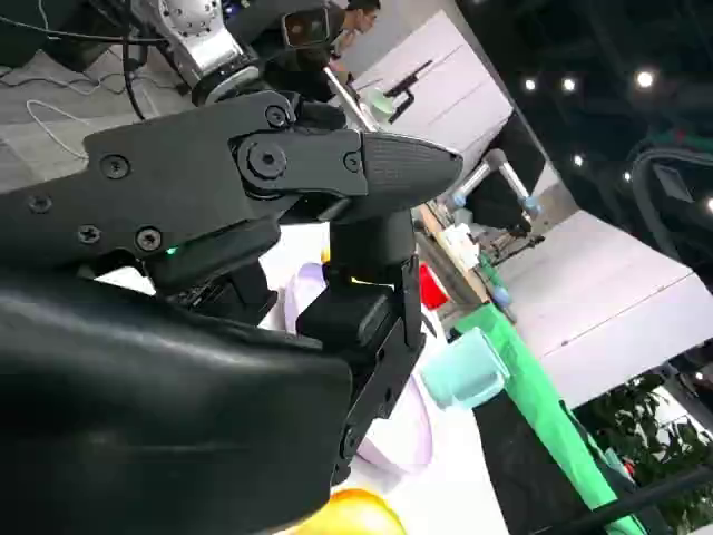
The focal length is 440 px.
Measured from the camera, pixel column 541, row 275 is 261.7cm away.
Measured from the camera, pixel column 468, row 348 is 54.8cm away.
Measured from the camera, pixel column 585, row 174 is 403.5cm away.
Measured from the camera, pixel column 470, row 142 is 241.2cm away.
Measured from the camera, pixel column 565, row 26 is 332.9cm away.
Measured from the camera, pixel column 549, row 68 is 379.2cm away.
